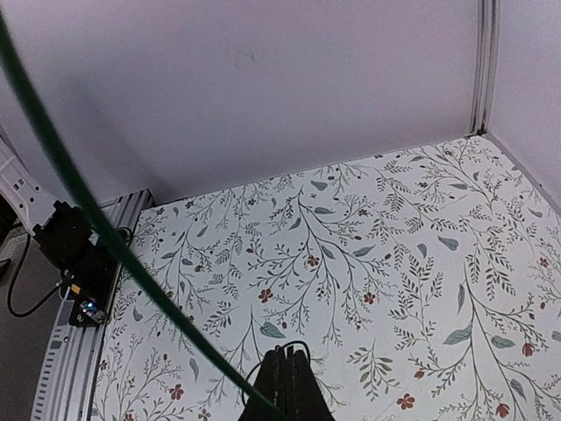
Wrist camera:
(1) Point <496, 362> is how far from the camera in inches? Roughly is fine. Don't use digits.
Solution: Nine inches.
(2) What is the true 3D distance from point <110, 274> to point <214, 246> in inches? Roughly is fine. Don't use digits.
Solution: Eight inches.
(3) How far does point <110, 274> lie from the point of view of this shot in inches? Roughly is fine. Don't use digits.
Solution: Seventeen inches.
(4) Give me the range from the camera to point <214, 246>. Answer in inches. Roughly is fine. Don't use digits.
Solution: Seventeen inches.
